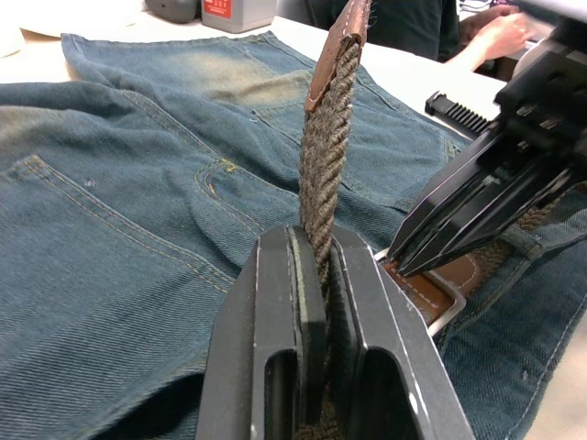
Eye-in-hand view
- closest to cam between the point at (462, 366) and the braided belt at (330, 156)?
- The braided belt at (330, 156).
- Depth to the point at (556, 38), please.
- 129 mm.
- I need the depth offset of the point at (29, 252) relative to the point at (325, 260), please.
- 109 mm.
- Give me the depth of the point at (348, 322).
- 61 mm.
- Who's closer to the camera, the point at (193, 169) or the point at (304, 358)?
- The point at (304, 358).
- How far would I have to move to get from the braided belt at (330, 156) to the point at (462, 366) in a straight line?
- 128 mm.
